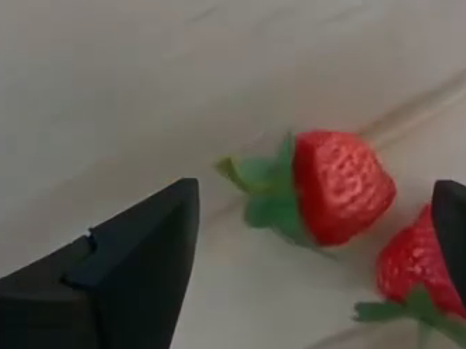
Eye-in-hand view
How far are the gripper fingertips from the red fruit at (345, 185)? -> It's 0.9 centimeters.
